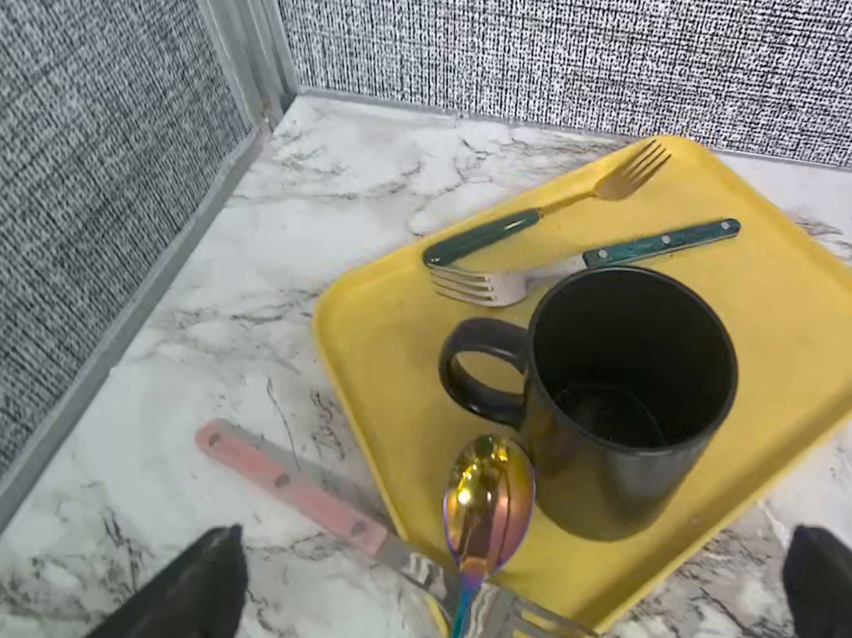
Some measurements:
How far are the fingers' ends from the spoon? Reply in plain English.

The gap between the jaw tips and the spoon is about 152 mm.

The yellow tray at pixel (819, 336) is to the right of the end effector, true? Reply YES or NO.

YES.

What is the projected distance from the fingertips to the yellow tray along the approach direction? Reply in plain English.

Along the gripper's pointing direction, the yellow tray lies ahead of the fingertips by 207 mm.

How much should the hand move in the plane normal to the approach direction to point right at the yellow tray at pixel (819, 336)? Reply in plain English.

The in-plane displacement from the gripper axis to the yellow tray at pixel (819, 336) amounts to 184 mm to the right and 110 mm down.

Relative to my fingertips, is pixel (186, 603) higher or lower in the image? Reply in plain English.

In the image, pixel (186, 603) appears lower than the fingertips.

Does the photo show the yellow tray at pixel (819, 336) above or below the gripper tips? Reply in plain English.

In the photo, the yellow tray at pixel (819, 336) is above the gripper tips.

